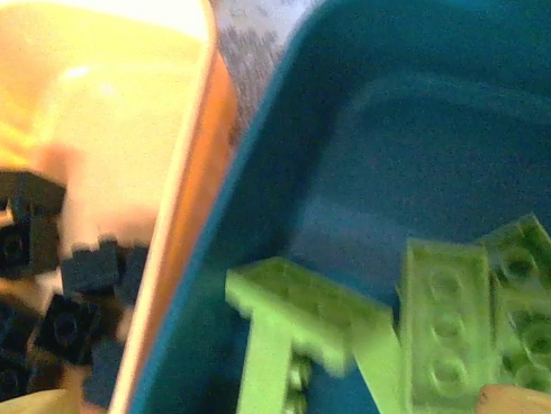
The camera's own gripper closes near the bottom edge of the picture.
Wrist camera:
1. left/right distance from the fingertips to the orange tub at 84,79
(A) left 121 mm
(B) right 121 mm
(A)
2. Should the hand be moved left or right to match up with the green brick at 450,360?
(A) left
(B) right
(B)
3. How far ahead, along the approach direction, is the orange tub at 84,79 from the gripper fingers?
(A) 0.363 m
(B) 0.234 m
(B)
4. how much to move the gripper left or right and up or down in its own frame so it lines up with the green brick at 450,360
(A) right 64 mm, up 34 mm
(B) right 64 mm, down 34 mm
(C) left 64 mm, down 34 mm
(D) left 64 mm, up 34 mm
(B)
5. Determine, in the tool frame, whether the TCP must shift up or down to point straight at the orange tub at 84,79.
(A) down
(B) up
(B)
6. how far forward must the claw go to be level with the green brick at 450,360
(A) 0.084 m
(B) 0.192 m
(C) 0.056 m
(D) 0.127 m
(C)
